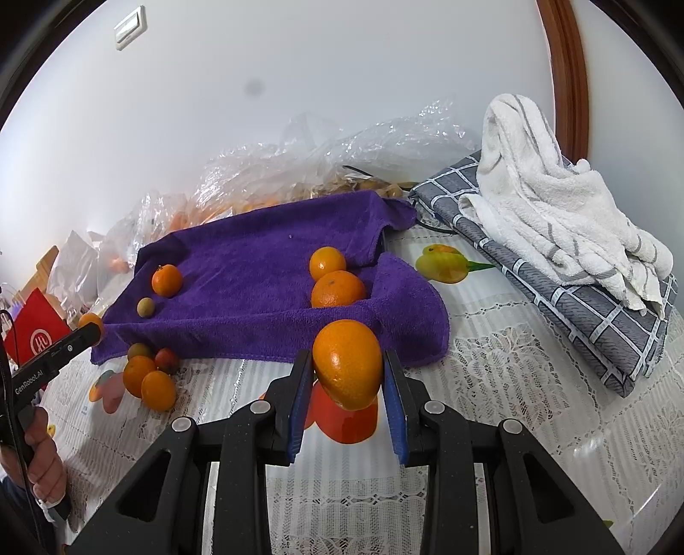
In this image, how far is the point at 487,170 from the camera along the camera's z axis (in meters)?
0.272

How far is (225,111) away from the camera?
34.0 cm

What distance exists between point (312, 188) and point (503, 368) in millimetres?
318

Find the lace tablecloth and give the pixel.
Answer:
[491,385]

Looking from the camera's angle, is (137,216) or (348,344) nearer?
(348,344)

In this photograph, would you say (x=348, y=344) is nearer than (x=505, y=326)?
Yes

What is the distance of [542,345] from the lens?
148 millimetres

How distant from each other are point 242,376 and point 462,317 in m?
0.172

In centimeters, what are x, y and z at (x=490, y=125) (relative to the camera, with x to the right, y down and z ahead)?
(18.3, -21.2, 25.2)

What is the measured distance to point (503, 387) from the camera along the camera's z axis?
13.6cm

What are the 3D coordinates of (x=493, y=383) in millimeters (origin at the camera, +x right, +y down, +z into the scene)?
(93, 59, 141)

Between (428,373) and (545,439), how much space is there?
0.091 metres

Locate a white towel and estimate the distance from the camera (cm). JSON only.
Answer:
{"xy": [547, 192], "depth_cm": 16.2}

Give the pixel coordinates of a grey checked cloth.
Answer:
(574, 305)

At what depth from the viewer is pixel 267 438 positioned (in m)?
0.067

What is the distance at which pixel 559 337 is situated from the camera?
5.80 inches

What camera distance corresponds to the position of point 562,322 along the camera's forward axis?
0.473ft

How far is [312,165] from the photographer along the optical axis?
33.8 cm

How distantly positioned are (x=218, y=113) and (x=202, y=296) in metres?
0.330

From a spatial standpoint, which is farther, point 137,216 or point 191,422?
point 137,216
